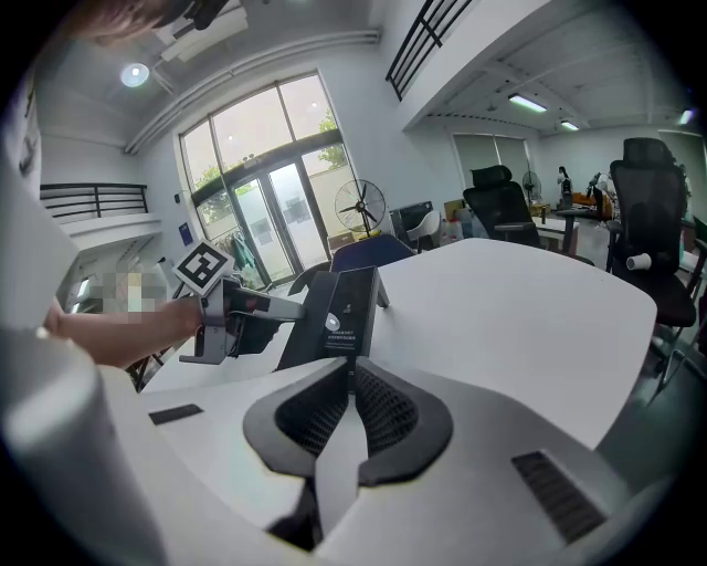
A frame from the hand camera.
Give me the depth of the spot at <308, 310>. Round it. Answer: 26 centimeters
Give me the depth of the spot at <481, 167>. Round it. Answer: 301 centimeters
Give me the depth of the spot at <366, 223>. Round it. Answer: 256 centimeters
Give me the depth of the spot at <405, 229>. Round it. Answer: 254 centimeters
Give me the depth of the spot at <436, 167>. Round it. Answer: 294 centimeters
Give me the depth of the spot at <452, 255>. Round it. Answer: 47 centimeters
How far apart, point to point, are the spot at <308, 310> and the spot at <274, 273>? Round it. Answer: 376 centimeters
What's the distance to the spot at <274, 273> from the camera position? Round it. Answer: 360 centimeters
